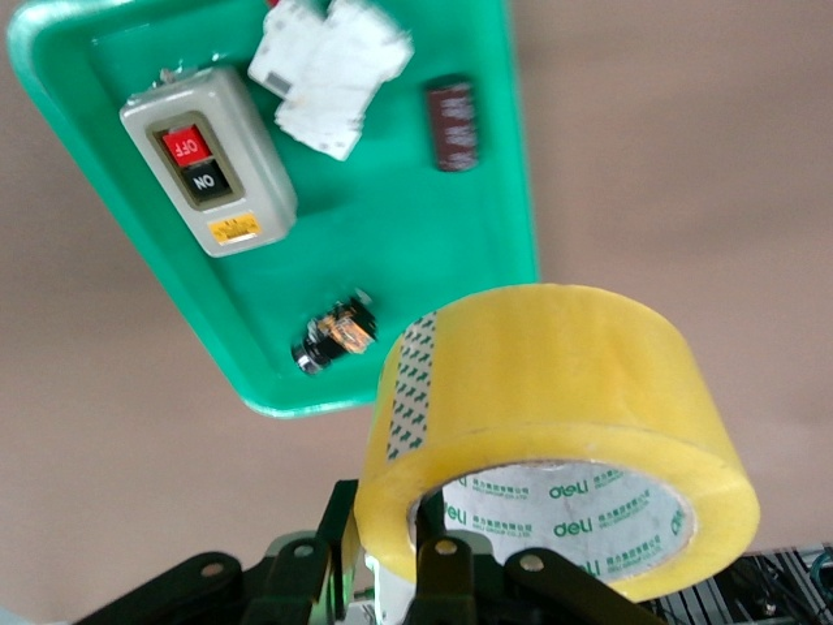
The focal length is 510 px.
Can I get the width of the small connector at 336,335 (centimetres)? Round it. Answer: It's about 4 centimetres across.
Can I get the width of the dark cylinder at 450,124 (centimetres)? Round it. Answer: It's about 3 centimetres across.
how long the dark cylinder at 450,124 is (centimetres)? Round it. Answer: Maybe 5 centimetres.
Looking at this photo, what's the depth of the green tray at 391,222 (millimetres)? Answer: Depth: 365 millimetres.
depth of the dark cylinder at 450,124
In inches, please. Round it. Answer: Approximately 12 inches.
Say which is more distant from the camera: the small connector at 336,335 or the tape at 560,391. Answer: The small connector.
